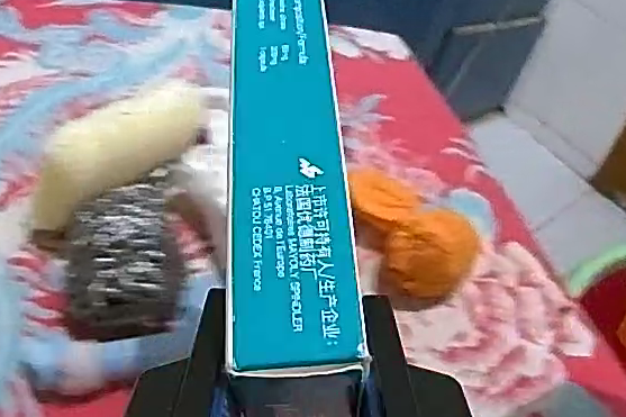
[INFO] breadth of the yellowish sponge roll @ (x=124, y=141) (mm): 30
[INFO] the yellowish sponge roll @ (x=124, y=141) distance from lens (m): 0.25
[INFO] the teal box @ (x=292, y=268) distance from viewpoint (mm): 97
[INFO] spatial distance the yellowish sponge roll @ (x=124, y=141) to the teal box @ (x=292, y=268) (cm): 16
